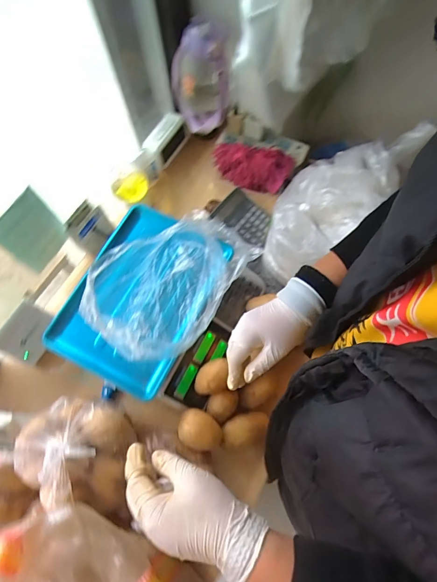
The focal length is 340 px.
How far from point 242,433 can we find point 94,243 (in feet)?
1.68

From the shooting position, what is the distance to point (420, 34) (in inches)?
32.70

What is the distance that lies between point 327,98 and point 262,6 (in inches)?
17.79

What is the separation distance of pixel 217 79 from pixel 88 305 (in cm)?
57.5

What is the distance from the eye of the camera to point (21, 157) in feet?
4.34

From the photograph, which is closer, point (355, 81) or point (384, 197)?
point (384, 197)

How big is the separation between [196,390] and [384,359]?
49.8 cm

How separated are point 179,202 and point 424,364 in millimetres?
825

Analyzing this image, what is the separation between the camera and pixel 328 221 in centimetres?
69.3

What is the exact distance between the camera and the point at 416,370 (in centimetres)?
16.0

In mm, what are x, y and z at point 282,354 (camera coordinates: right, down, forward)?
(80, 80, 432)

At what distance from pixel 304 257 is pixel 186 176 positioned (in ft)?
1.41

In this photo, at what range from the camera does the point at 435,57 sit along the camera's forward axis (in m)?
0.89

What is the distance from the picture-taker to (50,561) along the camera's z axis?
390mm

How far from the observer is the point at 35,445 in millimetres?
518

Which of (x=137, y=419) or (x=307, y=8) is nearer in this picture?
(x=307, y=8)

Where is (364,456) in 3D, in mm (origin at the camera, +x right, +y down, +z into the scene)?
(103, 117, 242)

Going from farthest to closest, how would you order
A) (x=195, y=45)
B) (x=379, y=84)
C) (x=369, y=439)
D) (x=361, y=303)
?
(x=379, y=84), (x=195, y=45), (x=361, y=303), (x=369, y=439)

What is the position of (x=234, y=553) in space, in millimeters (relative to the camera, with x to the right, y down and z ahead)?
(13, 219, 286)

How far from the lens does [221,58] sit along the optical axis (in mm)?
718

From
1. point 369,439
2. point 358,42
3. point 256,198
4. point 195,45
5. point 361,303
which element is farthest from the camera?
point 256,198

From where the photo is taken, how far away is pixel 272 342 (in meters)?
0.43

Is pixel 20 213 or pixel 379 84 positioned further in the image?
pixel 379 84
